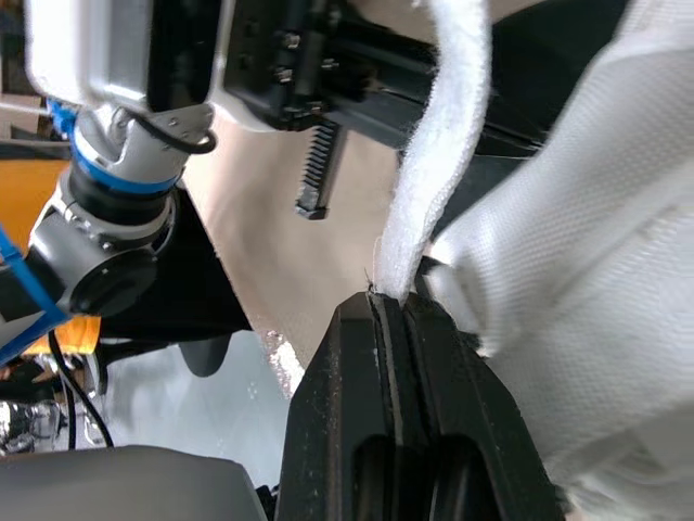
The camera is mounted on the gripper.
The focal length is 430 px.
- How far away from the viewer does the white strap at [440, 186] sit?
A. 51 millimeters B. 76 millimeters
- B
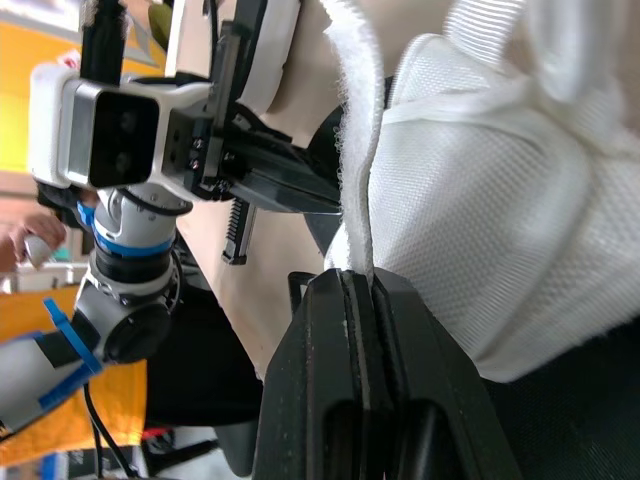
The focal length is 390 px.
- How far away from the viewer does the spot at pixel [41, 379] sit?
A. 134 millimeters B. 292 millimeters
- B
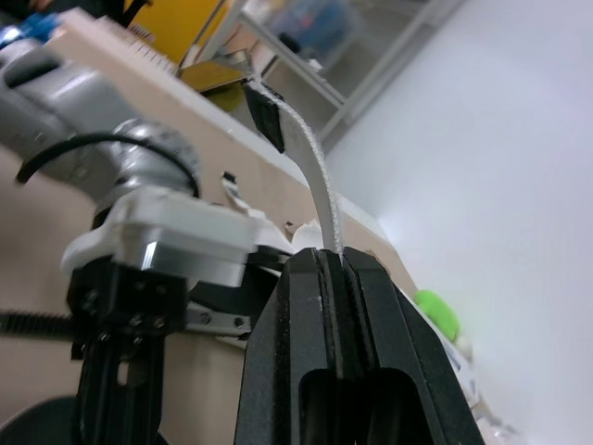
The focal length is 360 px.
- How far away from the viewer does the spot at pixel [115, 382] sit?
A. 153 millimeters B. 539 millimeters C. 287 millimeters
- A
